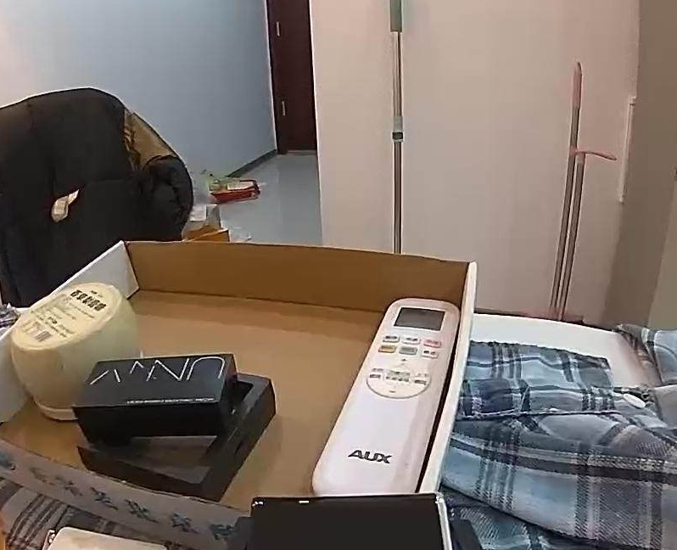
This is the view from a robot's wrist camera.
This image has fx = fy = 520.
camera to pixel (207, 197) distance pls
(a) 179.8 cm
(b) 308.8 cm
b
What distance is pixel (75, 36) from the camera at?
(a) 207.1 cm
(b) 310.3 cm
a
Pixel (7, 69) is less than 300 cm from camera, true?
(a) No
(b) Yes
b
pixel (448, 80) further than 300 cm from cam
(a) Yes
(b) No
b
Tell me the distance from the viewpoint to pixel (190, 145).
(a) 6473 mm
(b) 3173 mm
b
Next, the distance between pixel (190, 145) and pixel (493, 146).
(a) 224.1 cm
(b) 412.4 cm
a
